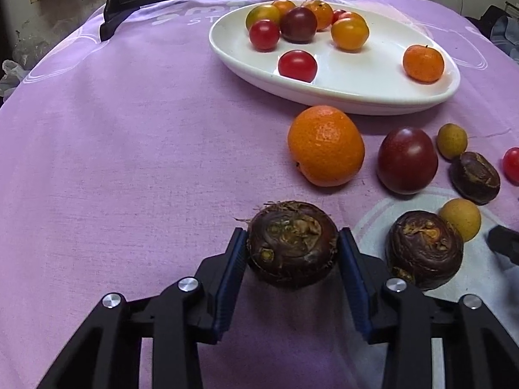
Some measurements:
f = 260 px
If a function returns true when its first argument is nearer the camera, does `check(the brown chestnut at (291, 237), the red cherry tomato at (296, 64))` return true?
yes
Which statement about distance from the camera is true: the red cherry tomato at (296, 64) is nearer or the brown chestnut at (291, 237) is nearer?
the brown chestnut is nearer
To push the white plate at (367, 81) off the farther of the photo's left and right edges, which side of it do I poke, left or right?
right
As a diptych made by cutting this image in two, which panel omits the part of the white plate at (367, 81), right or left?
left
